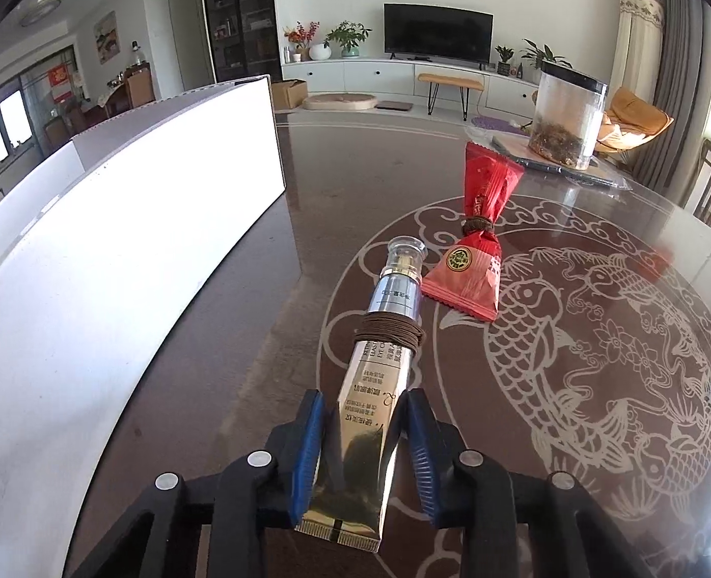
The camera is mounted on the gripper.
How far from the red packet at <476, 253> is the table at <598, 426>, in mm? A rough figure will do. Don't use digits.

One hundred twelve millimetres

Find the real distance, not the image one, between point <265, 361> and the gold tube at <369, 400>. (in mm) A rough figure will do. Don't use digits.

Sixty-two millimetres

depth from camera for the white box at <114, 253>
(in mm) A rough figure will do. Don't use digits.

One hundred eleven millimetres

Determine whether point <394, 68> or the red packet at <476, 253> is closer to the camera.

The red packet at <476, 253>

